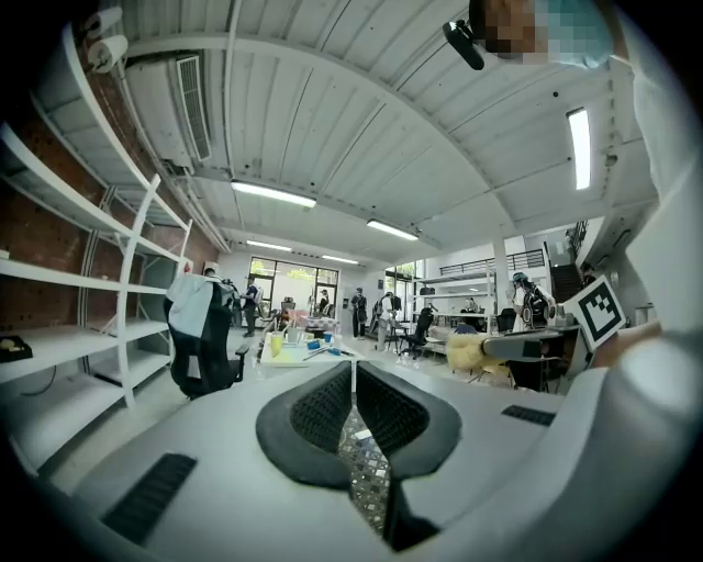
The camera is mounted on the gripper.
(1) Is it pixel (357, 179) or pixel (300, 282) that's closer to the camera?
a. pixel (300, 282) b. pixel (357, 179)
Solution: b
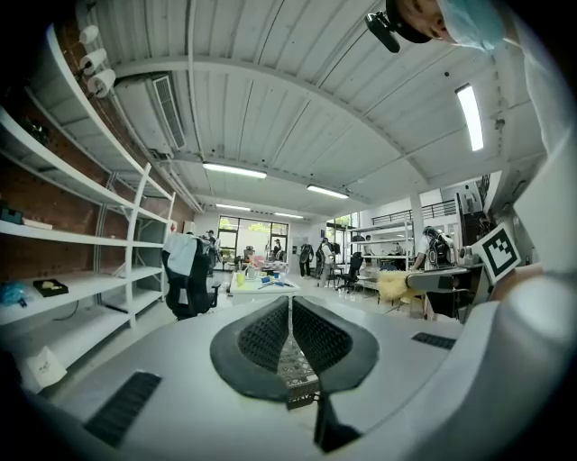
(2) Is it pixel (381, 189) or pixel (343, 149) that's closer to the camera?
a. pixel (381, 189) b. pixel (343, 149)
Solution: b
